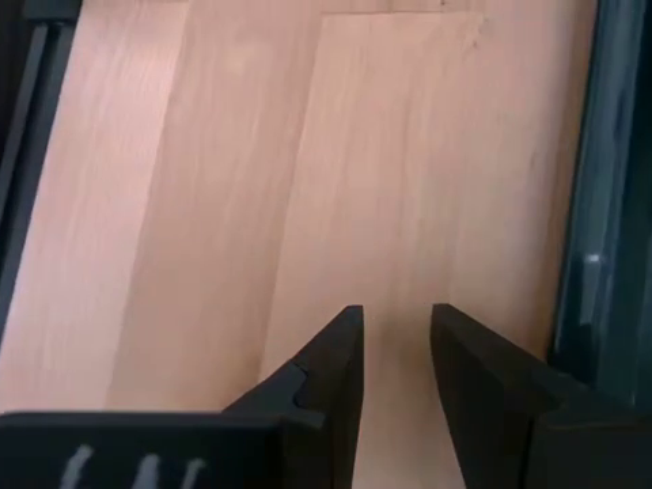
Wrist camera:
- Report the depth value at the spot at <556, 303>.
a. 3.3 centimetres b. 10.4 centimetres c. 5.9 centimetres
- b
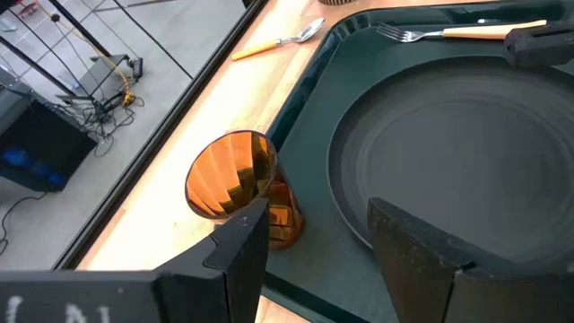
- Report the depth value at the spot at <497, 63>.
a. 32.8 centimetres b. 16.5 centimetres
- a
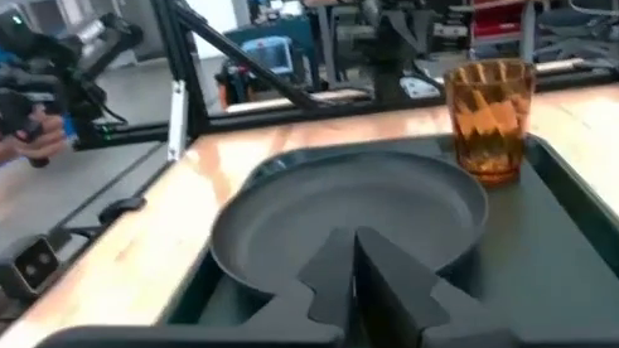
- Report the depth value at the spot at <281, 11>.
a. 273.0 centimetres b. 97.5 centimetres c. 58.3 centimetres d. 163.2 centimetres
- a
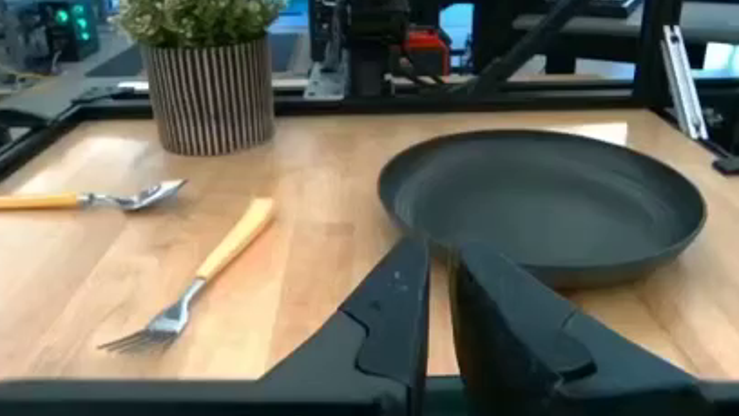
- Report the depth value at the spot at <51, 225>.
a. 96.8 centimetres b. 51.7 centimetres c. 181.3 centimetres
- b
